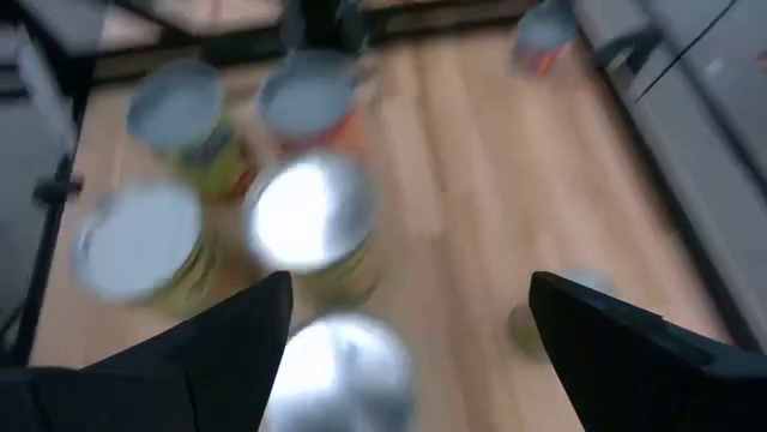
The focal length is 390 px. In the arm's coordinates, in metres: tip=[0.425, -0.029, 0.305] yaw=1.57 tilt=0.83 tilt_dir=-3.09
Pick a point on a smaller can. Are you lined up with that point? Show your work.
Smaller can: pixel (309, 203)
Spot straight below the gripper: (407, 379)
Gap right in the picture ~ -0.051 m
Gap up in the picture ~ 0.066 m
Picture right, in the arm's axes = (cos(yaw), sin(yaw)) = (cos(1.57), sin(1.57)) = (0.001, 1.000)
Picture up, in the arm's axes = (-sin(yaw), cos(yaw)) = (-1.000, 0.001)
Move = gap right * picture right + gap up * picture up = -0.051 * (0.001, 1.000) + 0.066 * (-1.000, 0.001) = (-0.066, -0.051) m
New position = tip + move = (0.425, -0.029) + (-0.066, -0.051) = (0.359, -0.080) m
Length of the move = sqrt((-0.066)**2 + (-0.051)**2) = 0.083 m
Lined up (within 0.02 m)? 0.083 >= 0.02, so no
